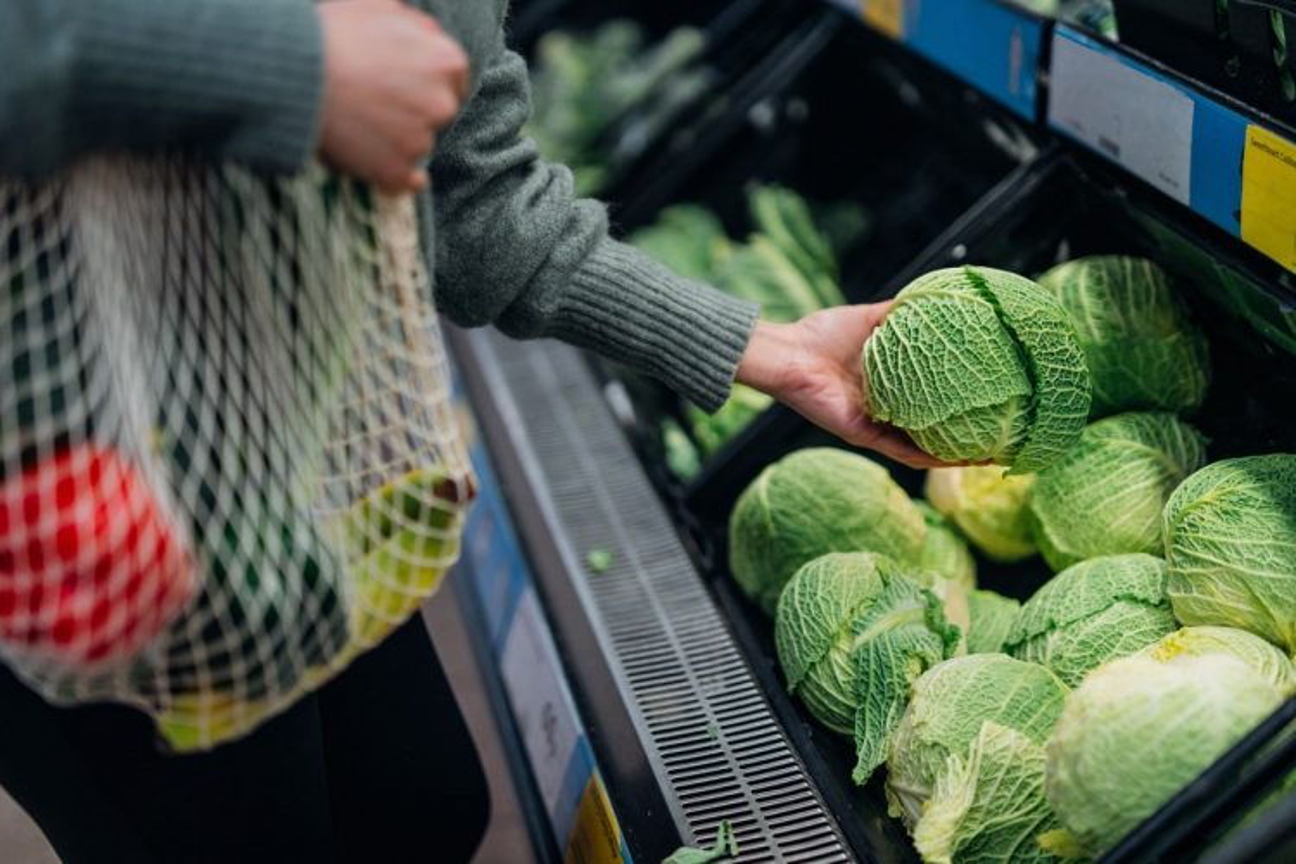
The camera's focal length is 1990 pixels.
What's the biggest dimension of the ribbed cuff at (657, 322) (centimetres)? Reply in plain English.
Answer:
A ruler laid along the ribbed cuff at (657, 322) would read about 12 cm.
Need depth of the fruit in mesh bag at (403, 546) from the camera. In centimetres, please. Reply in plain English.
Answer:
The fruit in mesh bag at (403, 546) lies at roughly 106 cm from the camera.
